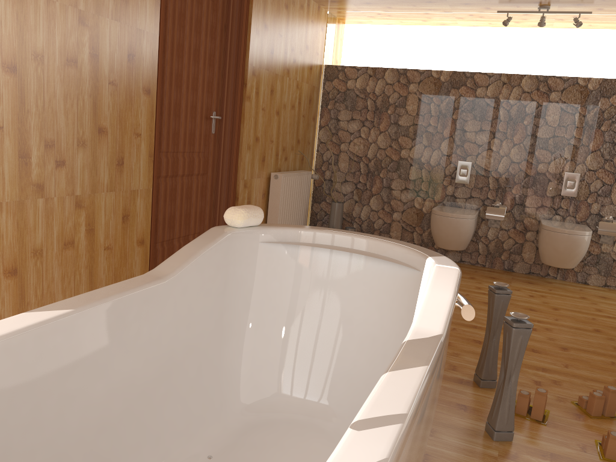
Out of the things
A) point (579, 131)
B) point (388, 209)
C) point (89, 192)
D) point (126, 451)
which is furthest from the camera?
point (388, 209)

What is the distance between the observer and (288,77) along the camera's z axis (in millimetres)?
4490

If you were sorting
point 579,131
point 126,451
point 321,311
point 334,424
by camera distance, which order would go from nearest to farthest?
1. point 126,451
2. point 334,424
3. point 321,311
4. point 579,131

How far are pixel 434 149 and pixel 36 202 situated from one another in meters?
3.52

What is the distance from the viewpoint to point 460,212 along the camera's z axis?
452cm

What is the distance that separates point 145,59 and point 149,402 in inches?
76.9

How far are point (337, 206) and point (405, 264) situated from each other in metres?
3.05

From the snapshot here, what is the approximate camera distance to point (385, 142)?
5.04 metres

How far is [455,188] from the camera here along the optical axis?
15.9 feet

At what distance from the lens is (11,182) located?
2183 millimetres

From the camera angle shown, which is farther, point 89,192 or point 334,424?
point 89,192

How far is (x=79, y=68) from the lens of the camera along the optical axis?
242cm

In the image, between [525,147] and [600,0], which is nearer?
[600,0]

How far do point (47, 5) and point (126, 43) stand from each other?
1.60 feet

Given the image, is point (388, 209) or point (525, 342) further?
point (388, 209)

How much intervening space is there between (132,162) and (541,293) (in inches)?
124

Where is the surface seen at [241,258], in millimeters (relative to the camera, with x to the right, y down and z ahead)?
(-239, 98, 1917)

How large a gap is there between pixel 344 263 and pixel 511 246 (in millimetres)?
3206

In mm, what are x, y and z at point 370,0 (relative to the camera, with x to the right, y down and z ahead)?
(535, -1957, 4536)

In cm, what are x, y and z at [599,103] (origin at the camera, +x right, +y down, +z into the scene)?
(238, -104, 435)

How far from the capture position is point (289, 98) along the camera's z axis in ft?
15.0

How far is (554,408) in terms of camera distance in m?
2.27

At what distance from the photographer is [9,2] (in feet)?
6.75
